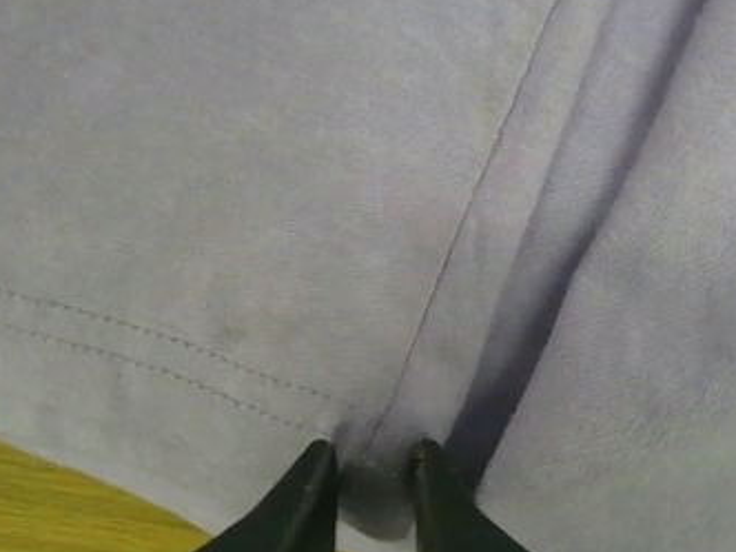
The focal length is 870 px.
Judging by depth only, is the point at (491,147) nearer to the viewer than the point at (238,393)?
Yes
Judging by depth only, is the point at (369,182) nearer to the viewer than the point at (344,504)?
Yes
Estimate depth: the point at (346,382). Measure in millimetres. A rough figure will do.
152 millimetres
Depth of the point at (362,96) from the viewer in millimetres? A rough figure will do.
133 millimetres
What's the distance from my viewpoint to the point at (608,499) in millimetres? A rough figure will do.
152 millimetres
What's the as-the-crow-flies distance from the point at (344,504) to the point at (346,382) in millimetres? A rough figure will do.
27 millimetres
